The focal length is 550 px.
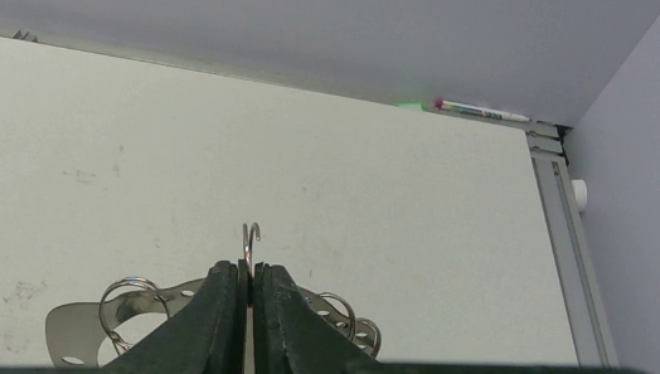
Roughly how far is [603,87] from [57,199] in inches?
26.31

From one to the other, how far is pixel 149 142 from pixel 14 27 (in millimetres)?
294

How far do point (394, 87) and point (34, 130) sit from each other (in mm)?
461

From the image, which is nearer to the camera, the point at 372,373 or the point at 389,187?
the point at 372,373

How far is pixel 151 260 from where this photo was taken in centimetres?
50.9

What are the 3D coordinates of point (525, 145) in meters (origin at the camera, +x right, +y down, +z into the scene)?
(0.245, -0.052, 0.730)

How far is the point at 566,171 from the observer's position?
0.732 m

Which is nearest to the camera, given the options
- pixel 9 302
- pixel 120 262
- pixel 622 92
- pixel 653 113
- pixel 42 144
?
pixel 9 302

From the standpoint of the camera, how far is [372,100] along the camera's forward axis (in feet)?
2.451

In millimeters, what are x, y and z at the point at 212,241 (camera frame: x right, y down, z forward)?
(-118, 54, 538)

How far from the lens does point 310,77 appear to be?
74.7cm

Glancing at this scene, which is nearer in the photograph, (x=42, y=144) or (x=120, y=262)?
(x=120, y=262)

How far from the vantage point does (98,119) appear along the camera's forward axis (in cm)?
61.3

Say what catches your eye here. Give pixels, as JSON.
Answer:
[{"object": "wire hook", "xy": [250, 236]}, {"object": "keyring", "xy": [103, 319]}]

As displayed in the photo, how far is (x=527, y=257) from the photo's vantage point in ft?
1.997

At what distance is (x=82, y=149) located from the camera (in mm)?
579

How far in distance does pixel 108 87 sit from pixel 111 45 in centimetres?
9.6

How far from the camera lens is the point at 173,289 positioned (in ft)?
1.597
